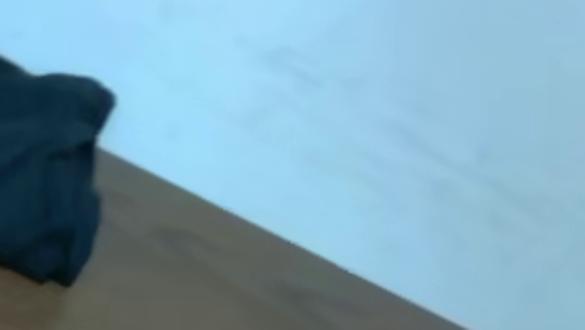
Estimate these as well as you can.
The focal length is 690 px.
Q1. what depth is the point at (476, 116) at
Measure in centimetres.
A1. 63.5 centimetres

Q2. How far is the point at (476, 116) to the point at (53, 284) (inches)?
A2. 15.8 inches

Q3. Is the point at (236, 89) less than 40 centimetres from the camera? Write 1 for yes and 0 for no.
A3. 0

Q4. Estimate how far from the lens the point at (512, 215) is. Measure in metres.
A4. 0.675 metres

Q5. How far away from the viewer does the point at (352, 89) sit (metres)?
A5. 0.614 metres

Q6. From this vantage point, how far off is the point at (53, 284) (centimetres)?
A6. 39.9 centimetres

